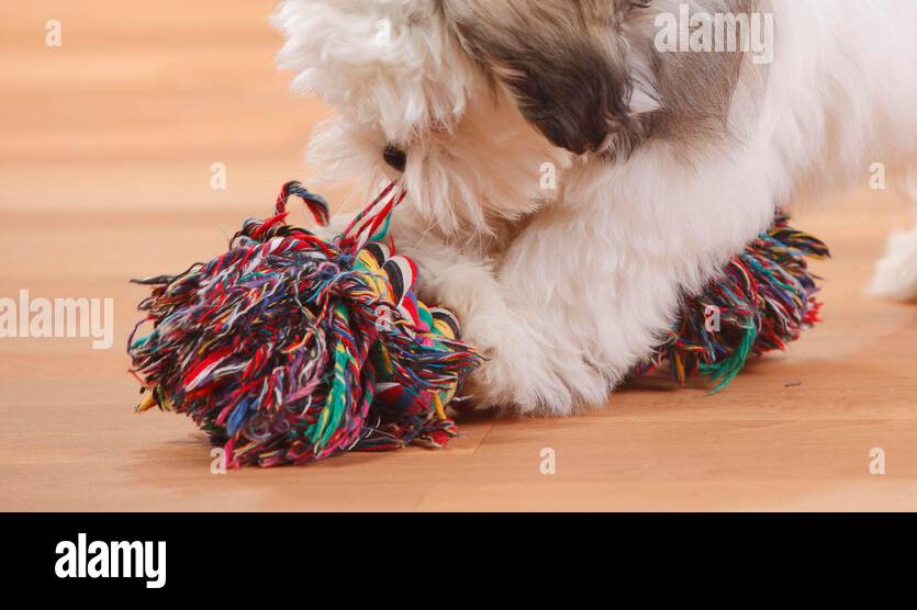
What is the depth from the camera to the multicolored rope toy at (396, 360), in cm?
190.9
